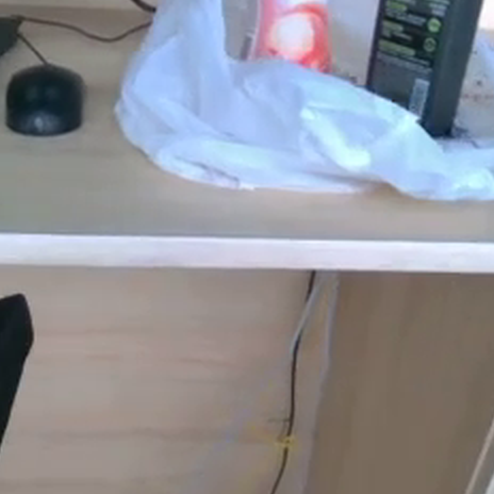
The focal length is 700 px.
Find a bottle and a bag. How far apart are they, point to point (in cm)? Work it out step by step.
Bottle: pixel (429, 3), depth ~ 46.4 cm
Bag: pixel (243, 122), depth ~ 41.3 cm
Offset across the image ~ 15.6 cm
Depth offset = 46.4 - 41.3 = 5.1 cm
Distance = sqrt(offset across the image**2 + depth offset**2) = sqrt(15.6**2 + 5.1**2) = 16.4 cm
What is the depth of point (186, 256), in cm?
38.1
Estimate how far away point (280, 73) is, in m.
0.382
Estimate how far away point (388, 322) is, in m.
0.737
